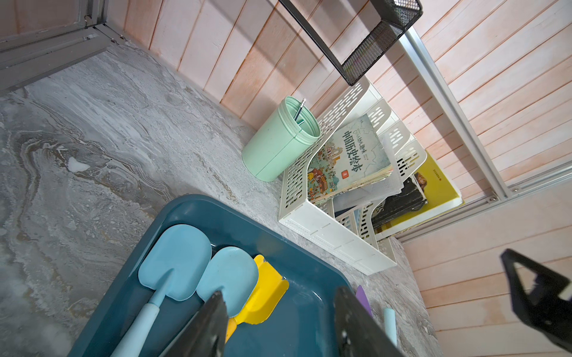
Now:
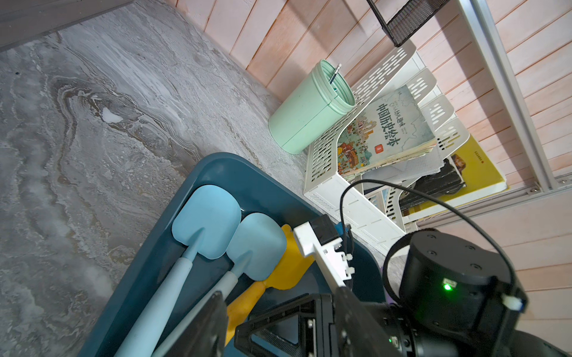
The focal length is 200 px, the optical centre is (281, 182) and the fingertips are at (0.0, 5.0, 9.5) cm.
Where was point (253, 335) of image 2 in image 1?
out of view
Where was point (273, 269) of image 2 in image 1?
[245, 304]
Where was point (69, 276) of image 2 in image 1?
[25, 338]
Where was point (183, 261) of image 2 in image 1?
[149, 307]
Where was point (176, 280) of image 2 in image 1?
[142, 327]
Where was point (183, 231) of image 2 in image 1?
[150, 275]
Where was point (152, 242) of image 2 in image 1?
[115, 290]
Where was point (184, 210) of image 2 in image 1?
[152, 253]
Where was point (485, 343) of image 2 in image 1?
out of view
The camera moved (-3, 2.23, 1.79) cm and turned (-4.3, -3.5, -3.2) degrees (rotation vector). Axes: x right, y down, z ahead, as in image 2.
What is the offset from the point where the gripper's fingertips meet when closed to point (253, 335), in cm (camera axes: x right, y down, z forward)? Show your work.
In image 1: out of view, so can't triangulate
Depth by eye ≈ 19.5 cm
Right of the camera ≈ -2.7 cm
Down from the camera ≈ 14.0 cm
Offset = (right, down, depth) − fingertips = (-2.7, 14.0, 19.5) − (0.0, 5.0, 9.5) = (-2.7, 9.0, 10.0) cm
Between the fingers? no
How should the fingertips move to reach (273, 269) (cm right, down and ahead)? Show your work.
In image 1: (245, 304)
Lens distortion: small
Without the rotation = (245, 304) rotated by (4.3, 3.5, 3.2) degrees = (253, 282)
Shift in x = 253 − 273 = -20 px
Pixels from centre = 253 − 281 = -28 px
Depth = (focal length × move right − pixels from centre × move ahead) / shift = (200 × (-3) − (-28) × 1.79) / (-20) = (-600 − (-50.12)) / (-20) = -549.88 / (-20) = 27.5 cm
Right of the camera ≈ -1.0 cm
Down from the camera ≈ 11.2 cm
Offset = (right, down, depth) − fingertips = (-1.0, 11.2, 27.5) − (0.0, 5.0, 9.5) = (-1.0, 6.2, 18.0) cm
Between the fingers? no
